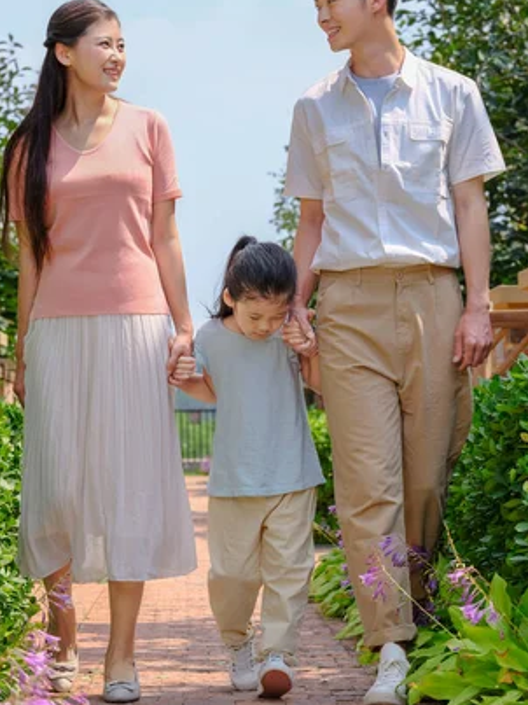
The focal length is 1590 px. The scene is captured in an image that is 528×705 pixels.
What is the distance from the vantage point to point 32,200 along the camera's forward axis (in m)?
4.93

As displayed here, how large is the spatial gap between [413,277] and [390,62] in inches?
28.0

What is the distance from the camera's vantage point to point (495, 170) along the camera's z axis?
4.99m

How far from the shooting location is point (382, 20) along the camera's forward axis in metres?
5.03

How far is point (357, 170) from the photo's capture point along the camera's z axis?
16.3 ft

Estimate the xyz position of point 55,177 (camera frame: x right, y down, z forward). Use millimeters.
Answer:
(-649, -543, 4954)

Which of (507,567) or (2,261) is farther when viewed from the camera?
(2,261)

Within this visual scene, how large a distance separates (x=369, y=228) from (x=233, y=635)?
55.2 inches

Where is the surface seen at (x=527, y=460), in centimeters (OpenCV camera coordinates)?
(72, 30, 437)

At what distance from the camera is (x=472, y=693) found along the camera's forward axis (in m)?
4.20

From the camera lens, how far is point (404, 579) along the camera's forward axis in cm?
485

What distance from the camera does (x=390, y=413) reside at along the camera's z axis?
491cm

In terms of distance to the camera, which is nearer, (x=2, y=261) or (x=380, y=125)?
(x=380, y=125)

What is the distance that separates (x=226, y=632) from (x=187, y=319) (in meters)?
1.02

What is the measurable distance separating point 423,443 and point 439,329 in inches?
14.1

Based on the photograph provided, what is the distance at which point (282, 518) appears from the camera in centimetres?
509

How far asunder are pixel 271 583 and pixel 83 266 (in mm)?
1166

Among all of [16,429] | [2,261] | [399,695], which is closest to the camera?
[399,695]

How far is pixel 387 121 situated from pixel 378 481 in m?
1.11

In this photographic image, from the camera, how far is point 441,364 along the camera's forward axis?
4.91 metres

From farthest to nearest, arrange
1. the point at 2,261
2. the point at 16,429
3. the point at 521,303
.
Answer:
the point at 2,261 → the point at 521,303 → the point at 16,429

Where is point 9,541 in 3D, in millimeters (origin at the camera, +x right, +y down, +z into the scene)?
(-864, 641, 5378)

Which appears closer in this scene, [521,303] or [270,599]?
[270,599]
